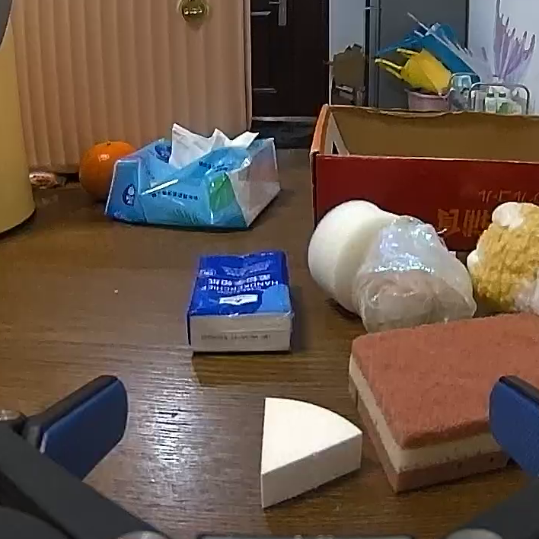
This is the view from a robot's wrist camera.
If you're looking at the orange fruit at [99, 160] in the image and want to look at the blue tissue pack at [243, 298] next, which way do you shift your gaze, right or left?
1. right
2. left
1
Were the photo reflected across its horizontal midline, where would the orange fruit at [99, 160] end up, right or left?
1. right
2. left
2
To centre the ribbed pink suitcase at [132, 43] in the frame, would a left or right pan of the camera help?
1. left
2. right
1
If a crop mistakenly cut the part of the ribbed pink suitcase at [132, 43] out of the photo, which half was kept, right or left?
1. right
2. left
1
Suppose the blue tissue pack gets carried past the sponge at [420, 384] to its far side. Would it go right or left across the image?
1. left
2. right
2
